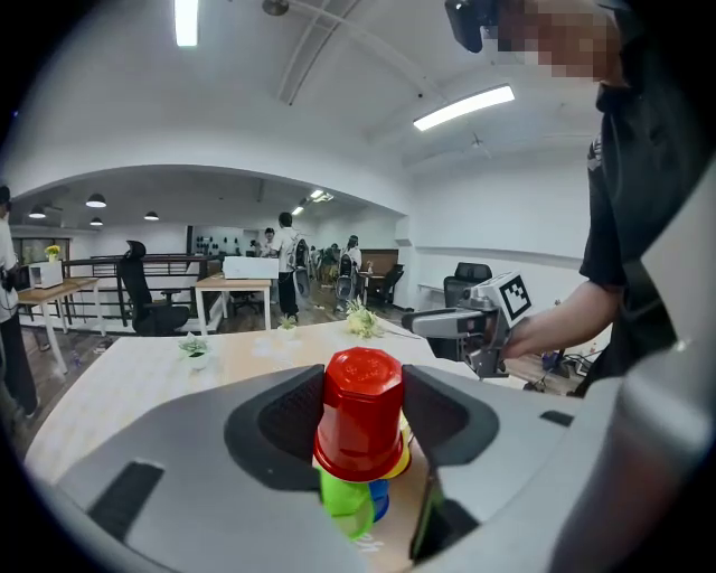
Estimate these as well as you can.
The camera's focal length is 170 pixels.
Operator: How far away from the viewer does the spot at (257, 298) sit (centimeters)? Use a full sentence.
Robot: In this image, the depth of the spot at (257, 298) is roughly 302.7 cm.
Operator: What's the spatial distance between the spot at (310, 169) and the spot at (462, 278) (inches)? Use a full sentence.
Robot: The direct distance between the spot at (310, 169) and the spot at (462, 278) works out to 97.8 in.
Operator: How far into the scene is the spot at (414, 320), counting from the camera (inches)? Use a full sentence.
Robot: From where the picture was taken, the spot at (414, 320) is about 8.5 in away.
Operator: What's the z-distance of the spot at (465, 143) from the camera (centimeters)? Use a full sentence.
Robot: Looking through the camera, the spot at (465, 143) is about 213.3 cm away.
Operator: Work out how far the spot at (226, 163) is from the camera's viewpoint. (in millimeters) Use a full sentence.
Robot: The z-distance from the camera to the spot at (226, 163) is 1524 mm.
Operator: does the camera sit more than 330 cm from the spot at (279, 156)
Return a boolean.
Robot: false
